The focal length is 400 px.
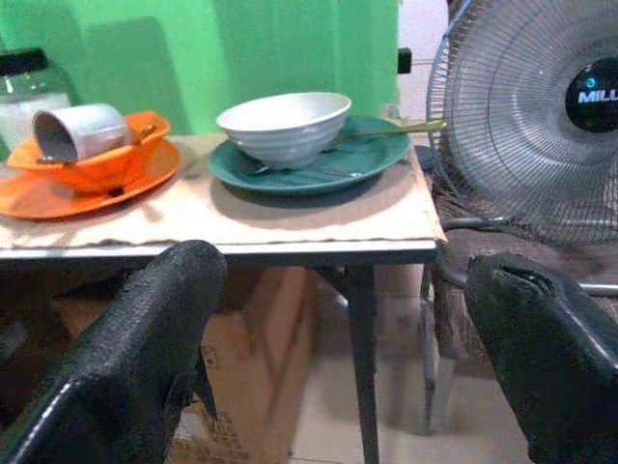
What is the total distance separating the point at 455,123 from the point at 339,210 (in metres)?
0.317

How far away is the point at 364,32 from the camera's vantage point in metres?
0.512

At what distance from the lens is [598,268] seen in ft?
2.041

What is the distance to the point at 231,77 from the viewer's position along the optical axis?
1.869 ft

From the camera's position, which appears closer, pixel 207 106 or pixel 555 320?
pixel 555 320

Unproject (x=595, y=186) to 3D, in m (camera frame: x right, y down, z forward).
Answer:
(0.416, -0.068, 0.565)

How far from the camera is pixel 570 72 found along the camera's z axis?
499 millimetres

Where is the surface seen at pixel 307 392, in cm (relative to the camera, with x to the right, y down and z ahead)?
(-0.9, 38.6, 93.9)

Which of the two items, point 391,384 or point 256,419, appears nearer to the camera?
point 256,419

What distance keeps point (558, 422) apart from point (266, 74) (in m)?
0.569

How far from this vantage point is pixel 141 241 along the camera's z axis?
1.166 ft

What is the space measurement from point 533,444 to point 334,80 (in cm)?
54.3

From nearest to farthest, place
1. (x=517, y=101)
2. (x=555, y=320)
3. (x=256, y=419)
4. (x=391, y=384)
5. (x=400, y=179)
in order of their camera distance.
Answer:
(x=555, y=320)
(x=400, y=179)
(x=517, y=101)
(x=256, y=419)
(x=391, y=384)

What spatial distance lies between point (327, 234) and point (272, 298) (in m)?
0.356

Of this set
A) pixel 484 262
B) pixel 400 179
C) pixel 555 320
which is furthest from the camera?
pixel 400 179

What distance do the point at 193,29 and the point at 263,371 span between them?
1.742ft

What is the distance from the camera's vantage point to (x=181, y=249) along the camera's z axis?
0.287 feet

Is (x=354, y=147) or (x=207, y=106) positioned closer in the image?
(x=354, y=147)

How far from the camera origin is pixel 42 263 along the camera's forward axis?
0.348 m

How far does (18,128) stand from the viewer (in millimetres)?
527

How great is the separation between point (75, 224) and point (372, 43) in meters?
0.420

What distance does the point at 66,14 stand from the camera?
542 millimetres

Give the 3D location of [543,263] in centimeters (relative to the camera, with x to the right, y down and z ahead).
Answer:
(38.8, 5.1, 64.8)
